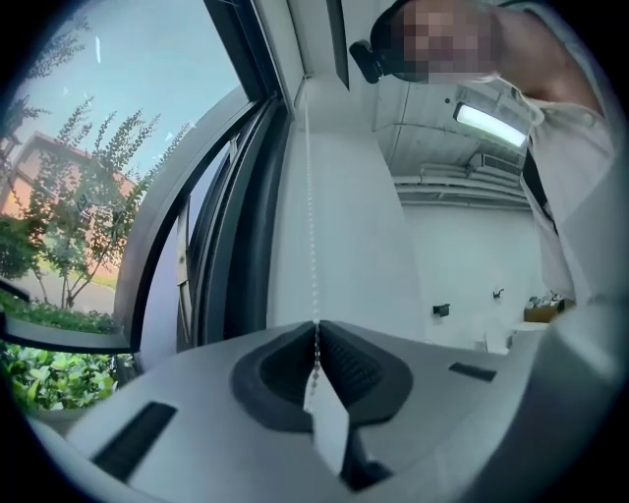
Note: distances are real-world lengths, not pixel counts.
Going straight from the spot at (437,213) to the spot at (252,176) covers 252.9 centimeters.
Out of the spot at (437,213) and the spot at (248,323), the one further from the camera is the spot at (437,213).
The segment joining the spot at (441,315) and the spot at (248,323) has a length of 209.6 centimeters.
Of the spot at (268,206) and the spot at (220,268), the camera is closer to the spot at (220,268).
